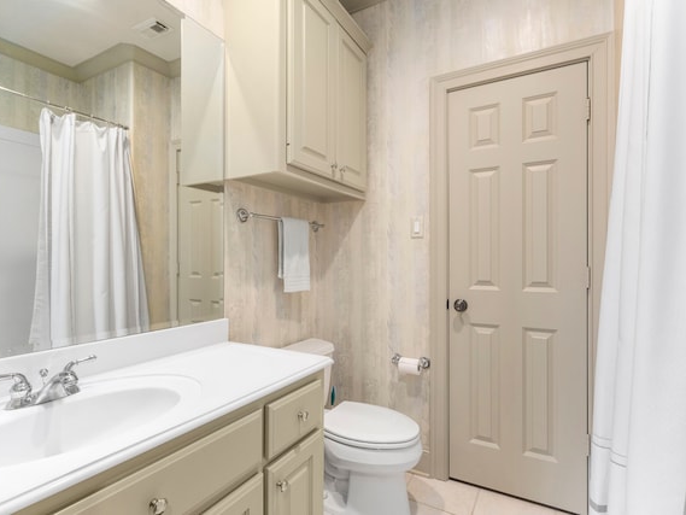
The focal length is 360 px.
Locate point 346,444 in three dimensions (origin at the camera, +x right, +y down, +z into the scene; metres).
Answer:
(0.02, 0.78, 1.48)

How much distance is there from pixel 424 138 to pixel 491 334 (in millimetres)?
1090

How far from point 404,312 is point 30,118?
67.5 inches

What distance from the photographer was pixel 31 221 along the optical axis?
3.27 feet

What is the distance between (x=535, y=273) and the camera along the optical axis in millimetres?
1687

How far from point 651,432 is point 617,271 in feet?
1.16

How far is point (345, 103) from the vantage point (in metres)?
1.84

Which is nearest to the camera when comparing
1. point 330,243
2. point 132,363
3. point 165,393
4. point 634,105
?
point 634,105

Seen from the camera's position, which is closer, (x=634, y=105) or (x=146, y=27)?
(x=634, y=105)

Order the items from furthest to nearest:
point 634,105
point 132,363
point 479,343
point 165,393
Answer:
point 479,343 → point 132,363 → point 165,393 → point 634,105

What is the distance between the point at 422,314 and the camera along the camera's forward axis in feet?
6.39

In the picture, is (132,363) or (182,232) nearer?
(132,363)

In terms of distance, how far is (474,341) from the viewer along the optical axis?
1.82m

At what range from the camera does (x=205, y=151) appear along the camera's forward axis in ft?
4.84

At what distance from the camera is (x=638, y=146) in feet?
2.14

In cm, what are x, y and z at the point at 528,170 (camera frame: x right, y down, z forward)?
(89, -42, 170)

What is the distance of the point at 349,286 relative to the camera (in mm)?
2166

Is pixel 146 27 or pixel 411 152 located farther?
pixel 411 152

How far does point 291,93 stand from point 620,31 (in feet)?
4.47

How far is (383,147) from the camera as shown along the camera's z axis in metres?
2.06

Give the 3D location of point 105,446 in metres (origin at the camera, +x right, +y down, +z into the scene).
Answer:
(-0.43, 0.34, 0.65)

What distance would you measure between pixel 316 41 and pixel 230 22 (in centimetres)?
37

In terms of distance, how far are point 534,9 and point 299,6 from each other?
43.9 inches
